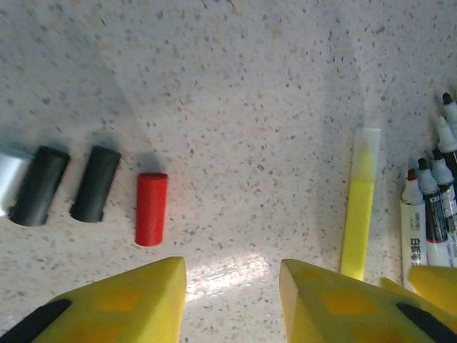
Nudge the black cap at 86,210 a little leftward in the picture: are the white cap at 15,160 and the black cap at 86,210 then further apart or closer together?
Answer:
closer together
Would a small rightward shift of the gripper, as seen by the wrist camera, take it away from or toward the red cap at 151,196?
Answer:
away from
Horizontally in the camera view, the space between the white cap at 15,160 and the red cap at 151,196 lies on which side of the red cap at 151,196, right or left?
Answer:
left
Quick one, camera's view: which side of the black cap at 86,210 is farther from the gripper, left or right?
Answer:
left
